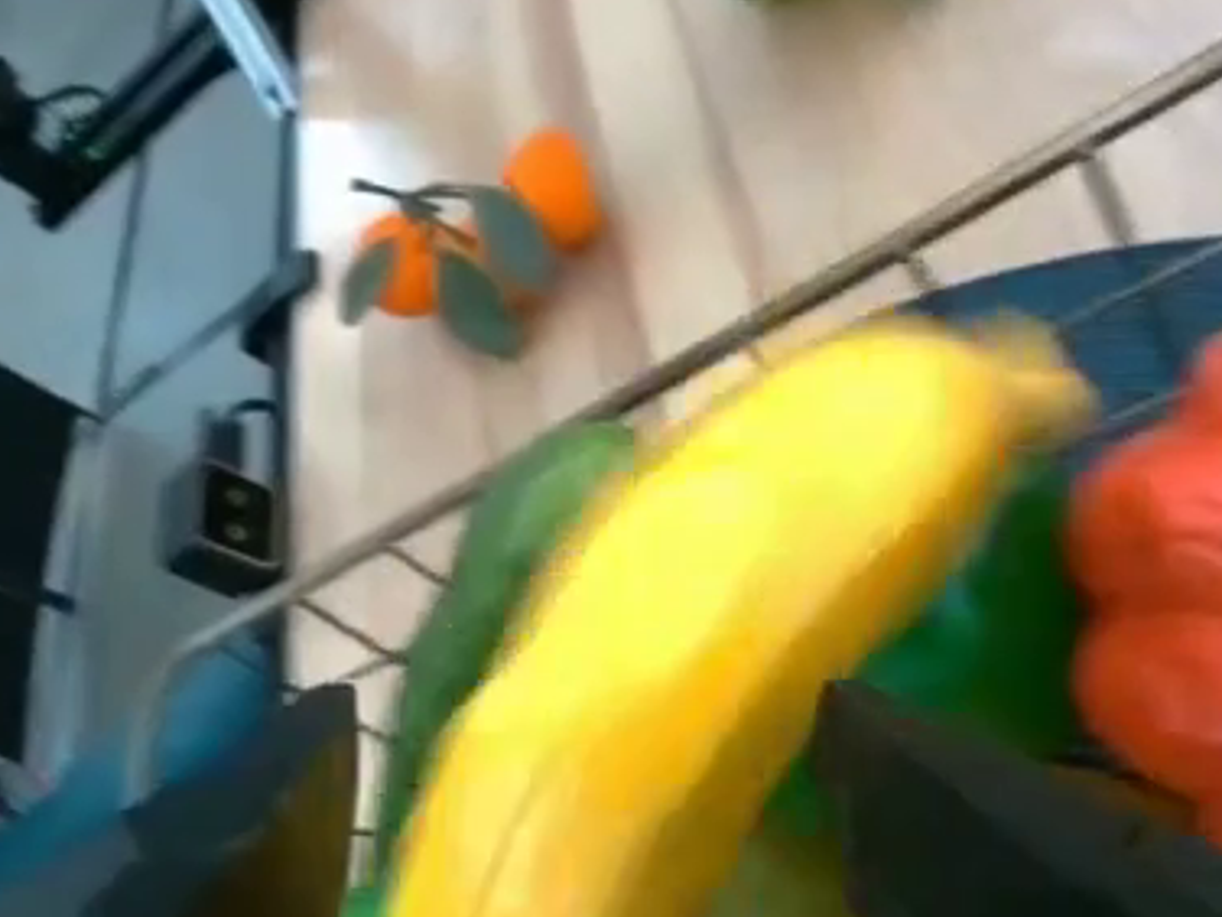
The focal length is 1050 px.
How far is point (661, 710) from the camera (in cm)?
10.8
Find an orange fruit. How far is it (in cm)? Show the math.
Pixel: (547, 167)
Endpoints: (524, 144), (597, 232)
Size in the image = √((597 - 524)² + (232 - 144)²) = 114 px
Real size ≈ 4.2 cm
Depth = focal length × real size / size in the image = 1050 × 4.2 / 114 = 38.7 cm
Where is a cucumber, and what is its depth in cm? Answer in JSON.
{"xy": [537, 492], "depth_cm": 17.3}
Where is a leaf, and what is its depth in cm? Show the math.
Pixel: (472, 304)
Endpoints: (442, 252), (499, 354)
Size in the image = √((499 - 442)² + (354 - 252)²) = 117 px
Real size ≈ 4.4 cm
Depth = focal length × real size / size in the image = 1050 × 4.4 / 117 = 39.5 cm
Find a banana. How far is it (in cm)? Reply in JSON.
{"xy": [778, 538], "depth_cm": 11.2}
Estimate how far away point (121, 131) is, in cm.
75.9
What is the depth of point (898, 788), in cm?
8.7
